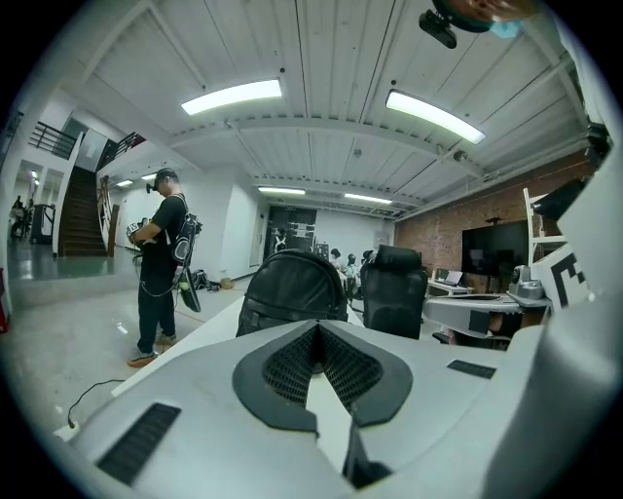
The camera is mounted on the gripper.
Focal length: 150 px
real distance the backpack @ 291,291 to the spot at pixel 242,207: 3.8 m
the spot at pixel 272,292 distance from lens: 0.3 m
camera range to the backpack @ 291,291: 0.4 m
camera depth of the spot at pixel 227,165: 2.9 m
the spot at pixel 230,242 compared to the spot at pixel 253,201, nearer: the spot at pixel 230,242
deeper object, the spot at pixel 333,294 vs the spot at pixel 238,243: the spot at pixel 238,243
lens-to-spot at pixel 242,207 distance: 3.5 m
